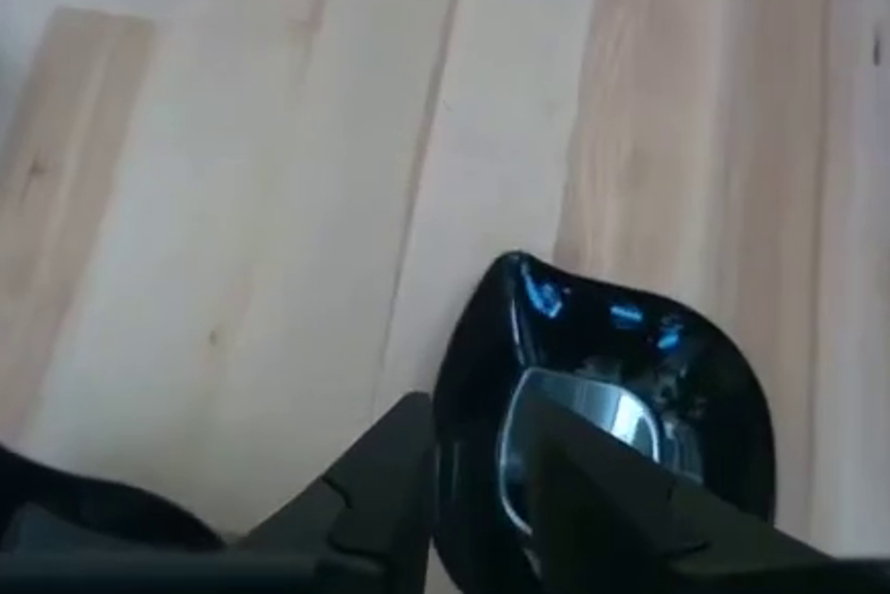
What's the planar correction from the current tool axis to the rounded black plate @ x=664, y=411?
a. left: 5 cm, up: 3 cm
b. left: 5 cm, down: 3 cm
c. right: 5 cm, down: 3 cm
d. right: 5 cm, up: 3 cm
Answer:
c. right: 5 cm, down: 3 cm
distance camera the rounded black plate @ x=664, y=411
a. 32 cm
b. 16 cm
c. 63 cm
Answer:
b. 16 cm
